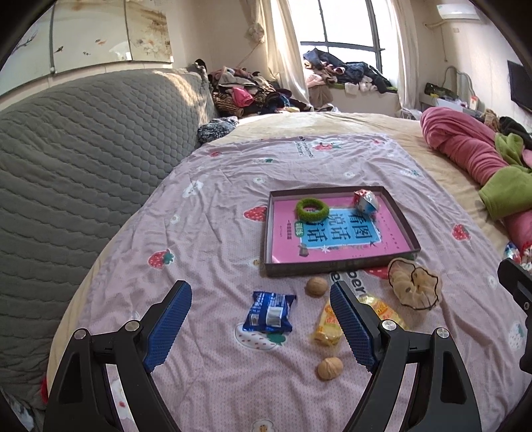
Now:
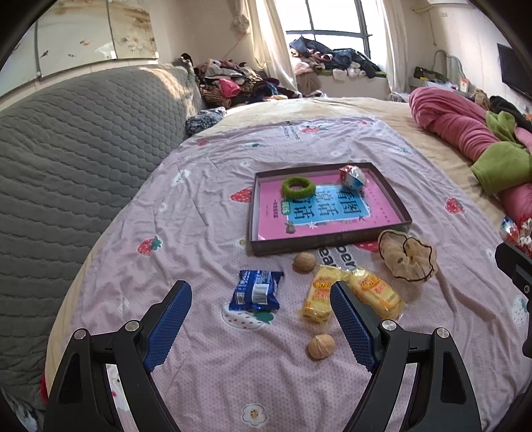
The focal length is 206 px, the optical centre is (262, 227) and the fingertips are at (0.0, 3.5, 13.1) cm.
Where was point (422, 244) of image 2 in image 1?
[429, 274]
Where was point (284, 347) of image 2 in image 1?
[295, 368]
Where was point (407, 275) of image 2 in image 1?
[413, 304]
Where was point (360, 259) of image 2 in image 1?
[369, 284]
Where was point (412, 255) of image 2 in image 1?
[419, 284]
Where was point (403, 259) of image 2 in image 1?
[411, 288]
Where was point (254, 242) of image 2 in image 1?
[268, 264]
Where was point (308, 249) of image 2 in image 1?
[320, 273]
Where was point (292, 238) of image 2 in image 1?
[305, 262]
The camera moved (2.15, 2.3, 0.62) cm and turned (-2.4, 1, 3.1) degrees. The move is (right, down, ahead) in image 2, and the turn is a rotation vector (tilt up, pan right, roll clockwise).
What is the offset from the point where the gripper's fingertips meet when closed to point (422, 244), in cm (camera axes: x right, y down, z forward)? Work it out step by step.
In image 1: (429, 274)
Lens distortion: too large to triangulate
Estimated depth ~ 23.2 cm
Right of the camera ~ 23.1 cm
Down from the camera ~ 2.4 cm
From the fingertips = (right, down, depth) - fingertips = (23.1, 2.4, 23.2) - (0.0, 3.5, 13.1) = (23.1, -1.1, 10.1) cm
If I closed now, would that point be between the fingertips? no
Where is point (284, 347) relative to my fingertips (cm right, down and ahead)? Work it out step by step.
In image 1: (295, 368)
Lens distortion: too large to triangulate
Estimated depth ~ 22.3 cm
Right of the camera ~ 2.7 cm
Down from the camera ~ 14.8 cm
From the fingertips = (right, down, depth) - fingertips = (2.7, 14.8, 22.3) - (0.0, 3.5, 13.1) = (2.7, 11.3, 9.2) cm
If I closed now, would that point be between the fingertips? no
